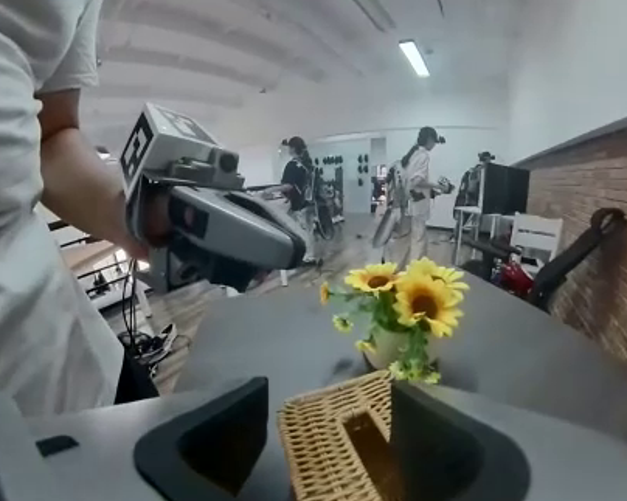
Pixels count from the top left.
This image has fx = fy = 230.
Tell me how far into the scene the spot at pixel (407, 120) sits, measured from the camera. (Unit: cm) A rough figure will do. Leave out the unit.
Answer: 429
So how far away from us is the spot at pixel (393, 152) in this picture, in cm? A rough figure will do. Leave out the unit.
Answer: 463
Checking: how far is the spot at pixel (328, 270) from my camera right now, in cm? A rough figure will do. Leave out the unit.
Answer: 287
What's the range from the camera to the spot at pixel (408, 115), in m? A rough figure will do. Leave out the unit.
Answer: 4.24
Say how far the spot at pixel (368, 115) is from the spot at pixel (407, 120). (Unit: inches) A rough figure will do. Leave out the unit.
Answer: 32
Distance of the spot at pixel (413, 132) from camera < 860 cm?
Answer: Yes.
